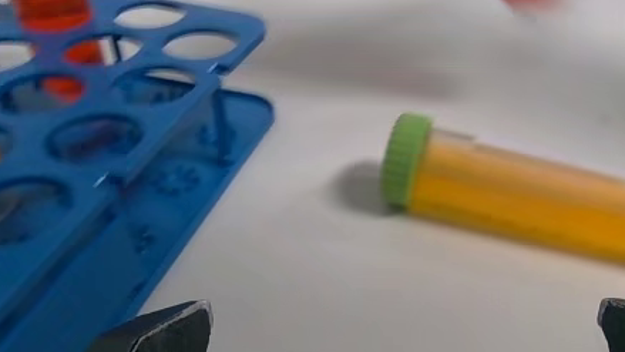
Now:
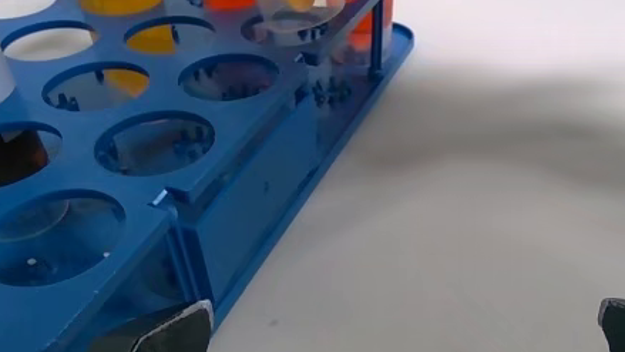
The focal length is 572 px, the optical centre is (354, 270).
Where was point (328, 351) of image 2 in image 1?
out of view
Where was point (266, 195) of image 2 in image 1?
[67, 333]
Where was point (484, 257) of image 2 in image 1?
out of view
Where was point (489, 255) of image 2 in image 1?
out of view
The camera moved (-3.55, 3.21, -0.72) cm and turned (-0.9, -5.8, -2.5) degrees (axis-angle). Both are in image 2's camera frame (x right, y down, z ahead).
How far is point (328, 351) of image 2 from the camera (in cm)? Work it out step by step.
Same point in image 1: out of view, so can't triangulate
Estimated depth: about 15.0 cm
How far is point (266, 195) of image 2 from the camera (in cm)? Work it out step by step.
Same point in image 1: (67, 333)
Lens distortion: small
Without the rotation = (67, 333) rotated by (0.9, 5.8, 2.5) degrees = (134, 311)
Shift in x = 134 - 266 = -132 px
Pixels from centre = 134 - 354 = -220 px
Depth = (focal length * move right - pixels from centre * move ahead) / shift = (572 * (-3.55) - (-220) * (-0.72)) / (-132) = (-2030.6 - 158.4) / (-132) = -2189 / (-132) = 16.6 cm
